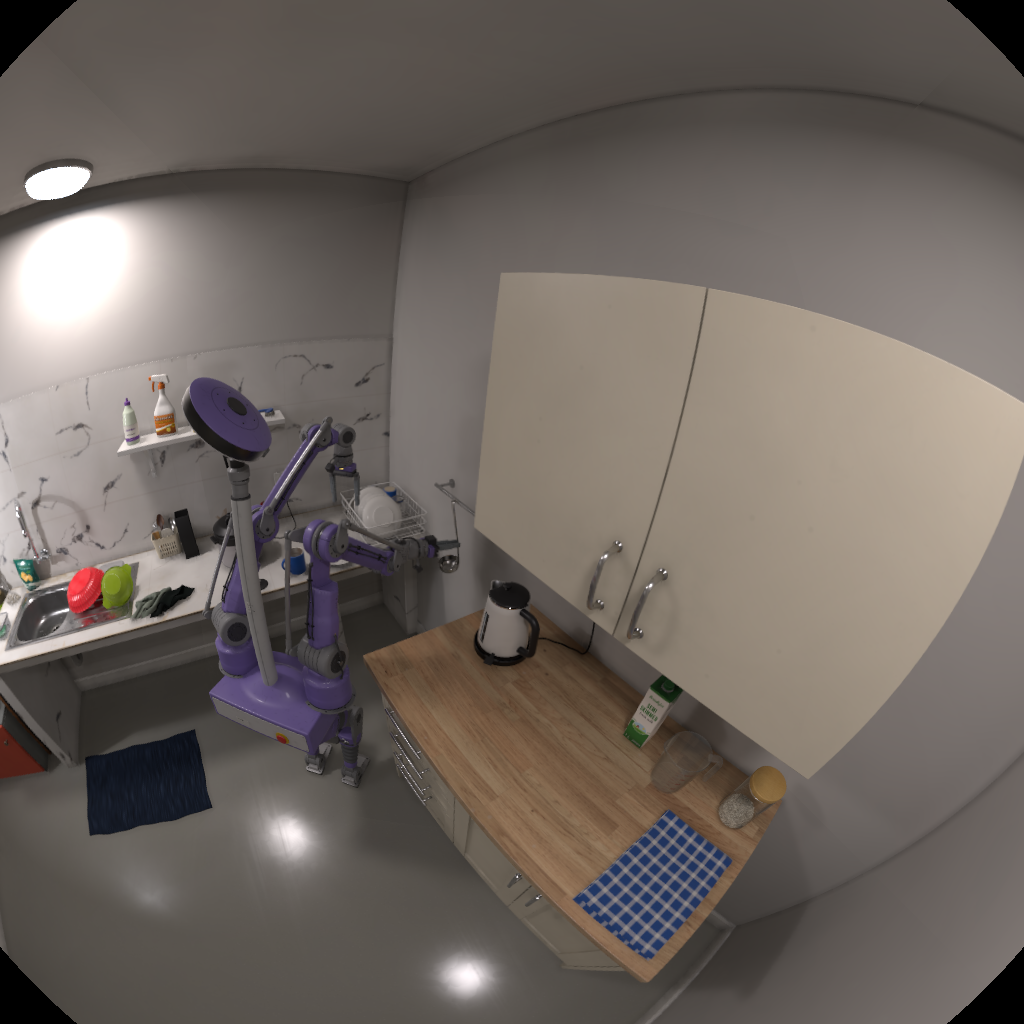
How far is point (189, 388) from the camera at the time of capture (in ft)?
2.090

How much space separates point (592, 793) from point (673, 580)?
2.034 feet

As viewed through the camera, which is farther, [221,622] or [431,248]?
[431,248]

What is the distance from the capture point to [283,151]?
0.947 meters

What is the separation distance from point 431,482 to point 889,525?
5.698ft

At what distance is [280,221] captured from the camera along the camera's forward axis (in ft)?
4.121

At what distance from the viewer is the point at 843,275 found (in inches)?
18.83

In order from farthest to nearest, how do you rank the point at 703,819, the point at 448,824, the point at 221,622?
the point at 448,824 > the point at 221,622 > the point at 703,819

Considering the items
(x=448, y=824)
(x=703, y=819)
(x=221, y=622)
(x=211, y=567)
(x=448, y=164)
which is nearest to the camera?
(x=703, y=819)

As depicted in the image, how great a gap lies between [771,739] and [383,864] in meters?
1.580

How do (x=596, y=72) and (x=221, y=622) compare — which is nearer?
(x=596, y=72)

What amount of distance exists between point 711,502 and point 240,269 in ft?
6.350

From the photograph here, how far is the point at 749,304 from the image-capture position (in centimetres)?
39.7

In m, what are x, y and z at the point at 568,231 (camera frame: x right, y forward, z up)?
(0.159, 0.941, 0.787)

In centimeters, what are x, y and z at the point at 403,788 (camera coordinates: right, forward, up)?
(-49.4, 150.0, -125.8)

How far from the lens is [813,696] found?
415 millimetres

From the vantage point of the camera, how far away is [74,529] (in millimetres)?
1116

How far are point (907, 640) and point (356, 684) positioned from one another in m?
2.293

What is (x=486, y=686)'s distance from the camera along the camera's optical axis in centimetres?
108.4

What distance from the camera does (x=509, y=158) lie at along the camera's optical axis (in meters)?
1.010

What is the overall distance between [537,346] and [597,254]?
455 millimetres

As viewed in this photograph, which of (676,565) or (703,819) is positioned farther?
(703,819)

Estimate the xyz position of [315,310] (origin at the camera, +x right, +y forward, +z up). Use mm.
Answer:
(-918, 1578, 942)
